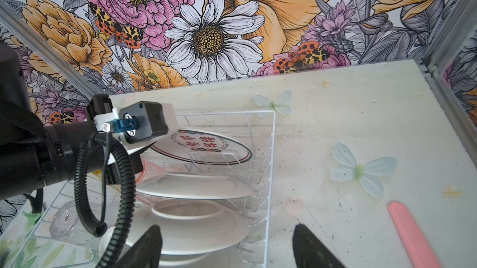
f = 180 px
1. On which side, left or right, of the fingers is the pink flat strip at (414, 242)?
Right for the pink flat strip at (414, 242).
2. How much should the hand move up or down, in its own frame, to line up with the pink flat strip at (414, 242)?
The up/down offset of the pink flat strip at (414, 242) from the tool axis, in the end effector's frame, is 16.0 cm down.
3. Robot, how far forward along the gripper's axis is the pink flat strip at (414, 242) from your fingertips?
The pink flat strip at (414, 242) is 9.9 cm ahead.
